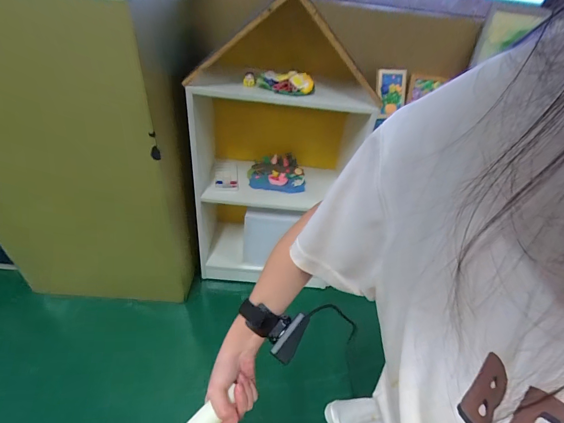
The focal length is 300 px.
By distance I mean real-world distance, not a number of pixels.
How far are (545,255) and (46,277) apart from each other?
5.301ft

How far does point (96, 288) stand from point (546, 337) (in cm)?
157.2

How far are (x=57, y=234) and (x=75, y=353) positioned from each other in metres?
0.487

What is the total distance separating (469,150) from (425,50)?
1.292 m

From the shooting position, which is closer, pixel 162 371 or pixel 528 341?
pixel 528 341

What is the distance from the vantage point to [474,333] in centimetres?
15.2

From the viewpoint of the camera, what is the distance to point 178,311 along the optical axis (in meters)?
1.332

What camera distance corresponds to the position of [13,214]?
3.567ft

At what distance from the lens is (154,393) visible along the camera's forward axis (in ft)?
3.752

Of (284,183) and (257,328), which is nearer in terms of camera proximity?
(257,328)

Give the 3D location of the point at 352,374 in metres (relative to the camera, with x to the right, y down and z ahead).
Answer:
(0.277, 0.640, 1.194)

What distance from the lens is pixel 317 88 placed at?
1.010 metres

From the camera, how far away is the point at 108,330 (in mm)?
1291

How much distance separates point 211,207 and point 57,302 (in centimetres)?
83.2

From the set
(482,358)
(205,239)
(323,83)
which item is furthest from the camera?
(205,239)

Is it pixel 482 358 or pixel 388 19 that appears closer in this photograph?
pixel 482 358

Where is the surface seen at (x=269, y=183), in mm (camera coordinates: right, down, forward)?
(-52, -117, 1294)

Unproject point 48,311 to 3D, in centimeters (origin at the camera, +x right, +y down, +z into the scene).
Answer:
(-103.6, 44.1, 134.4)

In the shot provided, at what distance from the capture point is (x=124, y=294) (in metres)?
1.394

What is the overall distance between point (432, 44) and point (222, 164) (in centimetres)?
100.3

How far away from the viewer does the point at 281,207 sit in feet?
4.143

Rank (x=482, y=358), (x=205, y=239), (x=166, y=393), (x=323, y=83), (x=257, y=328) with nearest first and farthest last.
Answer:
(x=482, y=358) < (x=257, y=328) < (x=323, y=83) < (x=166, y=393) < (x=205, y=239)

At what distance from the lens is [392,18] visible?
3.770 feet
